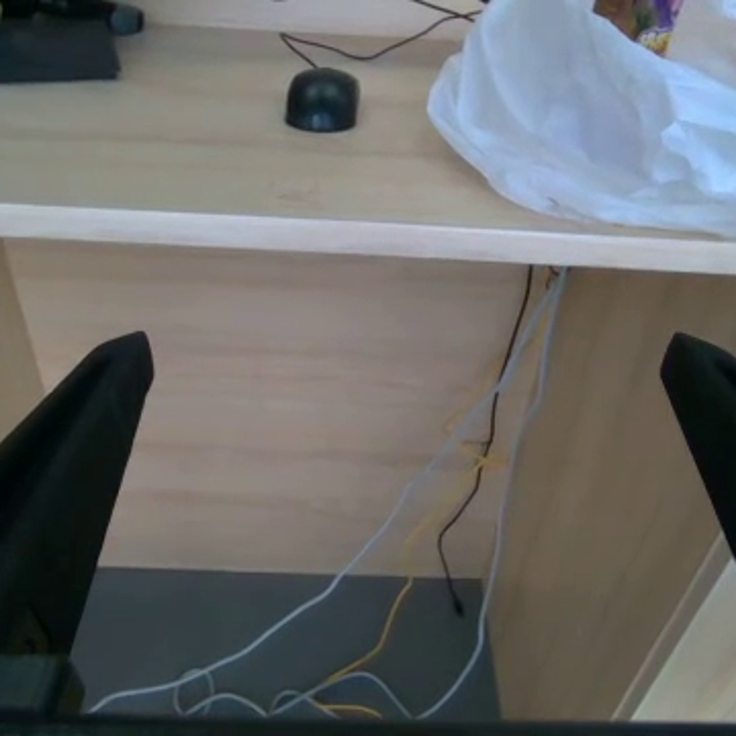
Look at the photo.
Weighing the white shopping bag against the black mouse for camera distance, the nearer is the white shopping bag.
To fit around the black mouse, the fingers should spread 2 in.
